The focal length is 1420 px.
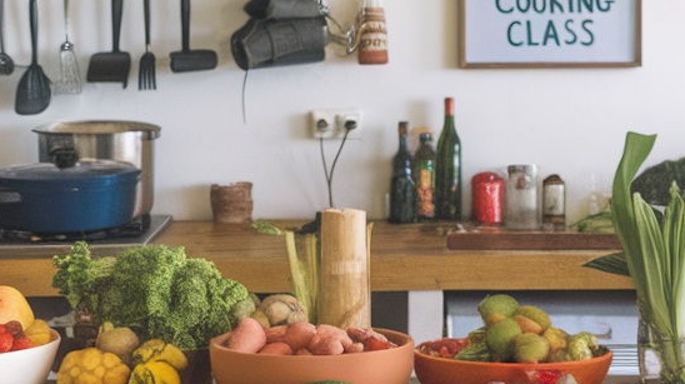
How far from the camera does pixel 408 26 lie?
4068 mm

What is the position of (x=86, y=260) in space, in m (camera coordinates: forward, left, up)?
(2.00, 0.35, -0.09)

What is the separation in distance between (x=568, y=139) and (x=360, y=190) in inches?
24.3

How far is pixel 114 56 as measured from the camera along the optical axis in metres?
4.05

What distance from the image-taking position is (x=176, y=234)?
12.7 ft

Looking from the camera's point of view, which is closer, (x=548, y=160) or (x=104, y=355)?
(x=104, y=355)

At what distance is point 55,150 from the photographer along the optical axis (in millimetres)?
3400

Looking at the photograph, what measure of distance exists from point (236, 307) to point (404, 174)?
2.10 metres

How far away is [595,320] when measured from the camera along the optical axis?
3508 mm

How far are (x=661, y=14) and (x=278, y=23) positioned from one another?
109 centimetres

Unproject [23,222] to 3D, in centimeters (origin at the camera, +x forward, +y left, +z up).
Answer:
(358, 79, -7)

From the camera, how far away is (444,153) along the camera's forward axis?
4.05m

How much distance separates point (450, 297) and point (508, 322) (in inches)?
66.3

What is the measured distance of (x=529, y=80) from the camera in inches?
160

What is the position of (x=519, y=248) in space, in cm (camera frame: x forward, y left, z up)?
(359, -45, -14)

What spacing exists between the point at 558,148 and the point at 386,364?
236 cm

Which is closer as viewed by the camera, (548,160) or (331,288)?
(331,288)

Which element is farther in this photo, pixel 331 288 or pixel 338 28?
pixel 338 28

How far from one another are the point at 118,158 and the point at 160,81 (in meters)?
0.35

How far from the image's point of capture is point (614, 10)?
13.2 feet

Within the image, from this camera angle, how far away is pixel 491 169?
13.4 ft
